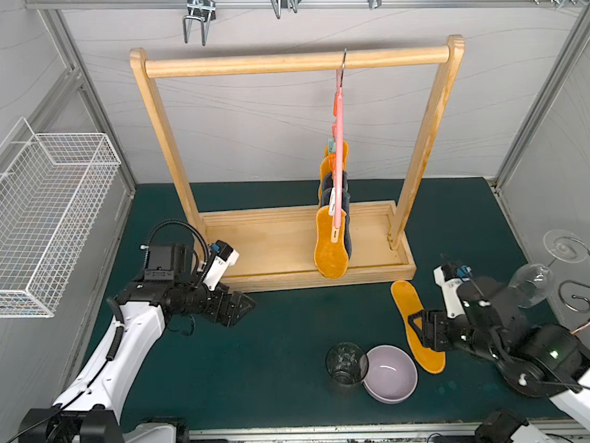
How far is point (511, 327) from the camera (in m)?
0.535
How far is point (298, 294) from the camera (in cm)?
99.1
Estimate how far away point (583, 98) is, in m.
0.927
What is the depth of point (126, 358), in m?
0.488
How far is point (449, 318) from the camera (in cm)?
65.2
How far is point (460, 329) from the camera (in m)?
0.621
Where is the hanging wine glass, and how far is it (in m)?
(564, 245), 0.680 m
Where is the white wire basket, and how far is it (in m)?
(49, 192), 0.776 m
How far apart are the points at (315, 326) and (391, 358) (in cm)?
20.5
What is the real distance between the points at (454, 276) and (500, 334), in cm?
13.6
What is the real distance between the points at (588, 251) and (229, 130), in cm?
89.2
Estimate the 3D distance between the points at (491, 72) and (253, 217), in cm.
73.1
